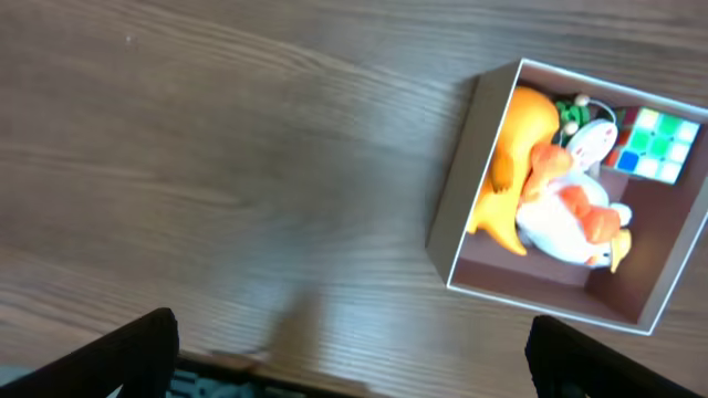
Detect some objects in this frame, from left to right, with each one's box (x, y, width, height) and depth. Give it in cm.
open cardboard box: [427, 59, 281, 276], 31.9 cm
orange plush toy: [467, 86, 92, 169], 30.5 cm
white plush duck: [516, 171, 116, 101], 32.0 cm
rubik's cube: [603, 107, 97, 78], 31.6 cm

